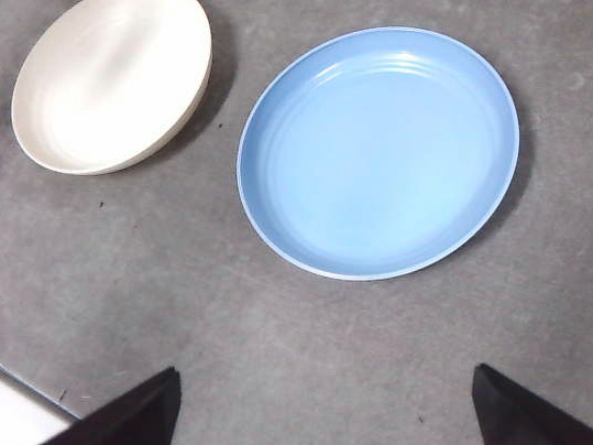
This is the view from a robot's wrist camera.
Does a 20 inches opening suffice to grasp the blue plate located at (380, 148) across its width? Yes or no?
yes
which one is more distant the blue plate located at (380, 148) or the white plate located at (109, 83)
the white plate
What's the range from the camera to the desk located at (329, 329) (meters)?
0.343 meters
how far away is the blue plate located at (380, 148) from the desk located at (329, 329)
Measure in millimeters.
140 millimeters
